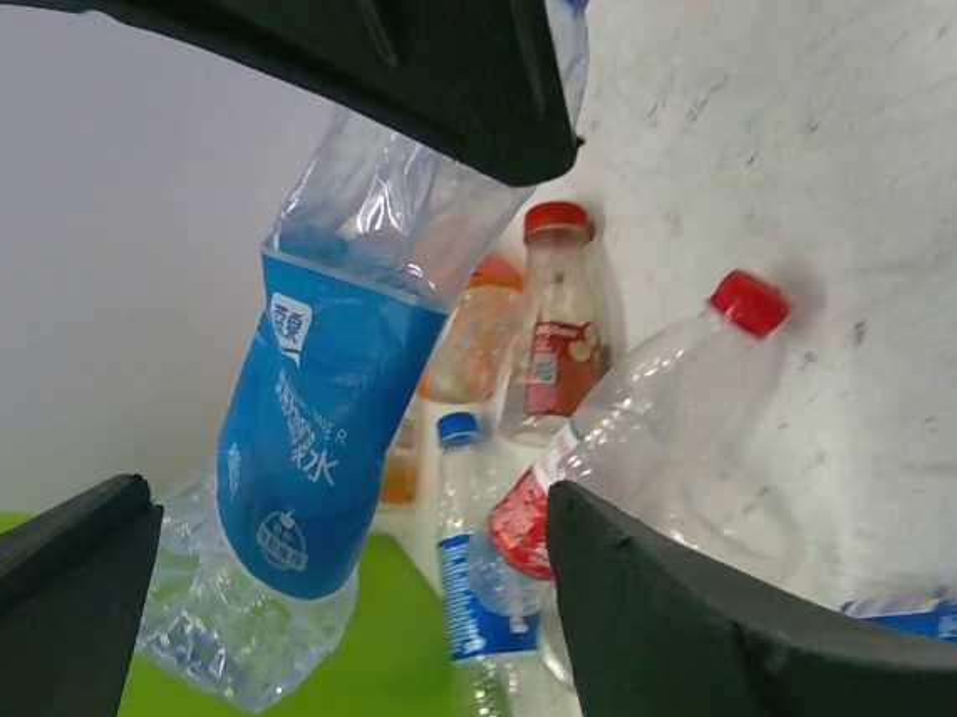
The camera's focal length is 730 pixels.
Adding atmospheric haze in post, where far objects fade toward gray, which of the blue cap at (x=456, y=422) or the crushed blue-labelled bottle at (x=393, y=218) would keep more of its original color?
the crushed blue-labelled bottle

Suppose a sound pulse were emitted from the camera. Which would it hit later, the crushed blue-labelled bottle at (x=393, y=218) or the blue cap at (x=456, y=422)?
the blue cap

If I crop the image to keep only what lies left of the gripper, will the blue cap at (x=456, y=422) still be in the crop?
no

